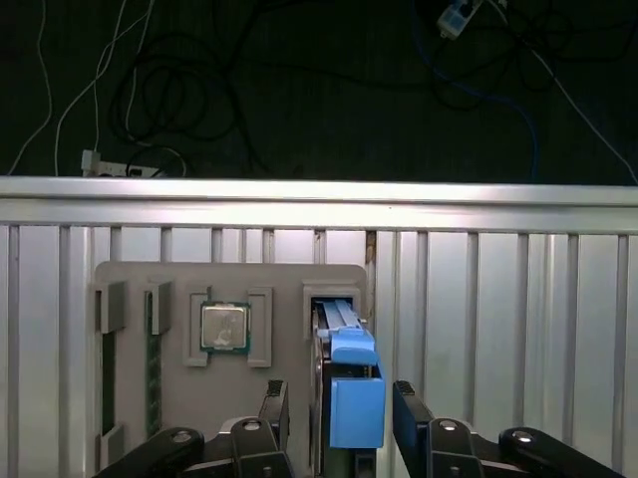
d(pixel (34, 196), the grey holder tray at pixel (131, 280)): 4 inches
